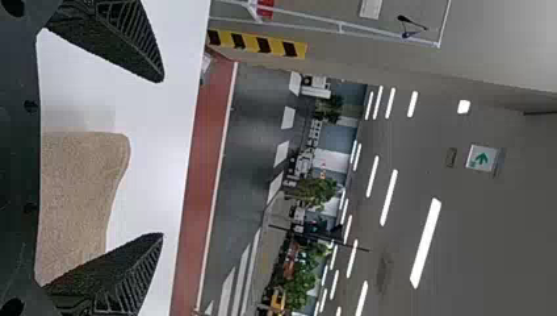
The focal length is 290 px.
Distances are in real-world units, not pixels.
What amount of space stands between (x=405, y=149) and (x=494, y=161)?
3.352 m

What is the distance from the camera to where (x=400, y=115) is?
22.760 ft

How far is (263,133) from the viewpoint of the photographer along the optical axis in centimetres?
499.5

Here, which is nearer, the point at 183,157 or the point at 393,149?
the point at 183,157

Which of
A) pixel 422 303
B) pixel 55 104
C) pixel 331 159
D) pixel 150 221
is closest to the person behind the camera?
pixel 55 104

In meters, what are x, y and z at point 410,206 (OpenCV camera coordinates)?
(2.247, 0.839, 4.829)

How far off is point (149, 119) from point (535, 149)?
289.7cm

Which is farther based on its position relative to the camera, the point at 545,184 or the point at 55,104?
the point at 545,184

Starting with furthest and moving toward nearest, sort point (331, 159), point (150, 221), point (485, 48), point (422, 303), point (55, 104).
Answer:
1. point (331, 159)
2. point (422, 303)
3. point (485, 48)
4. point (150, 221)
5. point (55, 104)

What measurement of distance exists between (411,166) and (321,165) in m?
9.136

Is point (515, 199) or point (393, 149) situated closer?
point (515, 199)

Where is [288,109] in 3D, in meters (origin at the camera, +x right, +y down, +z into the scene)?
(0.241, -1.165, 7.106)

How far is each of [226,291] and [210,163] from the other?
2.700m

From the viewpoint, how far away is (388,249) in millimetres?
5577

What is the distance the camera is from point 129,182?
15.39 inches

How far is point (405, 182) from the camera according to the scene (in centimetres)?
544.0

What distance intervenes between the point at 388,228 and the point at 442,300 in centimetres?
278.2

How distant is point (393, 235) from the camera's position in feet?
17.726

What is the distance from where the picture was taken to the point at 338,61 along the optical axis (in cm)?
192.9

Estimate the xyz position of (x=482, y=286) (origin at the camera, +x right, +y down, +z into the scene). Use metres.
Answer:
(1.832, 1.162, 2.526)

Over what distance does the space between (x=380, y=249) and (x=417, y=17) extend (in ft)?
17.626

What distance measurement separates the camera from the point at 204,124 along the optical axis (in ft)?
8.538

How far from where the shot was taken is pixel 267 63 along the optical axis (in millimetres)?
2539
